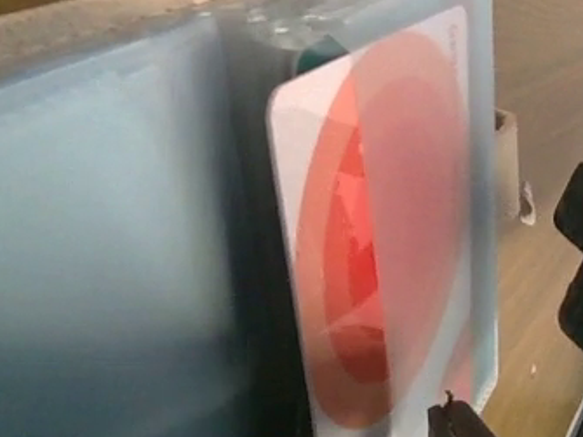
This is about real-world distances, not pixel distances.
[INFO] dist the point at (169, 279) to the point at (284, 291): 0.021 m
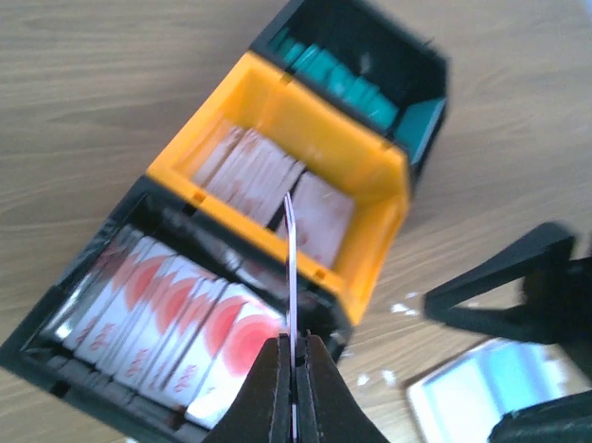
[INFO] dist the point at (234, 143) to the point at (241, 136): 0.010 m
